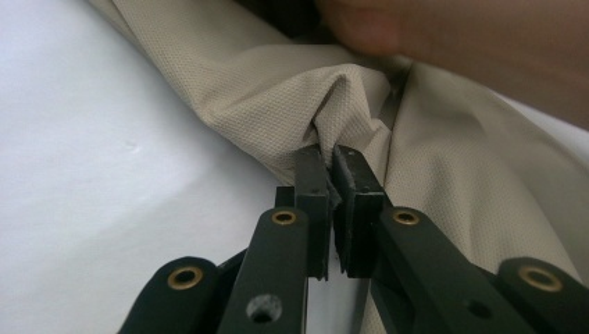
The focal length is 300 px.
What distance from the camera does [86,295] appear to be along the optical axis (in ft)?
0.30

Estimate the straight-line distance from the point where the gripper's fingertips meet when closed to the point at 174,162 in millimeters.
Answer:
58

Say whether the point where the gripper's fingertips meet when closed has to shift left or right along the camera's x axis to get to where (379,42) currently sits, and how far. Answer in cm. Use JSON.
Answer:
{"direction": "right", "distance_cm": 3.0}

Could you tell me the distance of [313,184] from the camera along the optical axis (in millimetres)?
83

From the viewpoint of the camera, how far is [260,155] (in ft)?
0.34

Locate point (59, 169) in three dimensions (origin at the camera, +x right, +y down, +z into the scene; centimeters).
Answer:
(-8.3, 0.1, 10.5)

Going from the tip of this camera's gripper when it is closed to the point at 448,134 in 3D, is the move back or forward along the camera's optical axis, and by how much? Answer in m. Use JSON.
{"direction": "forward", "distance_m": 0.053}

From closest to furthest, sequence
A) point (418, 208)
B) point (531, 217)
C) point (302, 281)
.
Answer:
point (302, 281) → point (418, 208) → point (531, 217)

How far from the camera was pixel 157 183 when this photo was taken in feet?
0.37

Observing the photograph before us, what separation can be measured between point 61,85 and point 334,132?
10.7 cm

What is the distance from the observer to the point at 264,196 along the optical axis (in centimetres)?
12.1

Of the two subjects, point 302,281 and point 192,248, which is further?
point 192,248

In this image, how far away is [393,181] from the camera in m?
0.13

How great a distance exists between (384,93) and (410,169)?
0.05 metres

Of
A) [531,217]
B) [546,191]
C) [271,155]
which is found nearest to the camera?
[271,155]

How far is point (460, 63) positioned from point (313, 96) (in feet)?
0.25

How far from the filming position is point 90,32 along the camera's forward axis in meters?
0.13

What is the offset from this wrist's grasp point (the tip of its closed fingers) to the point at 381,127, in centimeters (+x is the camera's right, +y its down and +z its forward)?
(2.9, -2.0, 2.4)

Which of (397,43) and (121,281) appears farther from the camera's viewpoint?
(397,43)

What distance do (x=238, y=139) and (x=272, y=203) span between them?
3.3 cm

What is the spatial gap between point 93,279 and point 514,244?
0.17 metres

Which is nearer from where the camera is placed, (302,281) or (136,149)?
(302,281)

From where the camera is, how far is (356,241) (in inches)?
3.18

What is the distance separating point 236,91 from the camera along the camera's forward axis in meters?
0.11

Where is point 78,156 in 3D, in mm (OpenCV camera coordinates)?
(-78, -4, 108)

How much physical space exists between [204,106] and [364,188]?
60 millimetres

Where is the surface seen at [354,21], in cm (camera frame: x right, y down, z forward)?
(2.8, -6.8, 14.0)
